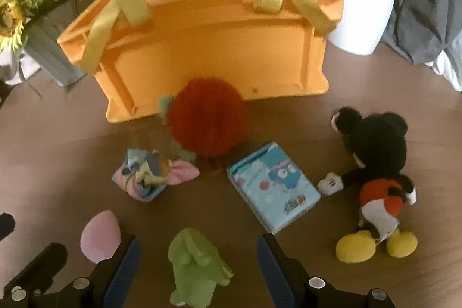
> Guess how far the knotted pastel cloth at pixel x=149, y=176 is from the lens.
It's about 8.0 in away.
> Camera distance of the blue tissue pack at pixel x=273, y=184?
7.1 in.
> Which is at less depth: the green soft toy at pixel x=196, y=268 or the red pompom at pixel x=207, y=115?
That's the green soft toy.
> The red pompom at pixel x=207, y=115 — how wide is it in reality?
It measures about 2.9 in.
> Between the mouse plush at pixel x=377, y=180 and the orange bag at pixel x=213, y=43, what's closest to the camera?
Going with the mouse plush.
